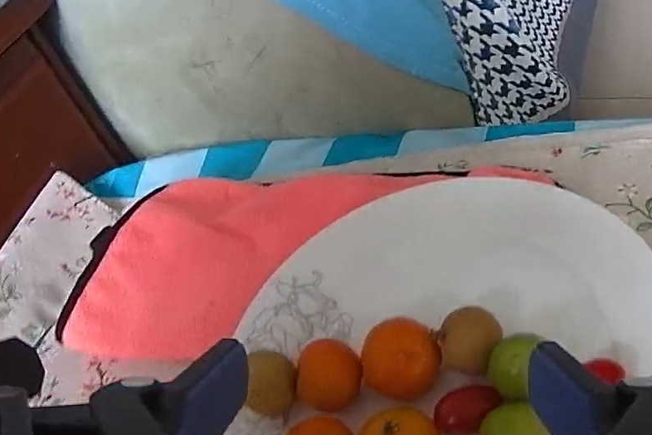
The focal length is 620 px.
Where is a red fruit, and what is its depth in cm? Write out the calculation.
Pixel: (465, 407)
Endpoints: (442, 432), (485, 385)
Size in the image = √((485 - 442)² + (432 - 385)²) = 64 px
Physical size ≈ 2.4 cm
Depth = focal length · physical size / size in the image = 620 · 2.4 / 64 = 23.2 cm
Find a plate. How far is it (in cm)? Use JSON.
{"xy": [557, 268], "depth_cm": 27.1}
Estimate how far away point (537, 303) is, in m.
0.266
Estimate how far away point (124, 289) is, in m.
0.334
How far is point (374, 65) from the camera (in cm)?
38.3
